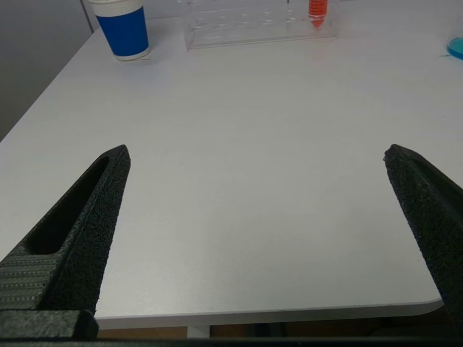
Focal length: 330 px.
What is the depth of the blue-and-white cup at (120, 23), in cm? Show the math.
True size ~ 6.4 cm
Endpoints: (101, 28), (144, 19)
Size in the image = sqrt((144 - 101)**2 + (28 - 19)**2) = 44 px
Distance from the camera = focal length * true size / size in the image = 330 * 6.4 / 44 = 48.0 cm
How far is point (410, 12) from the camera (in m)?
0.563
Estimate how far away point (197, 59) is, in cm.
49.7
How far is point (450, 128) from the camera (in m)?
0.321
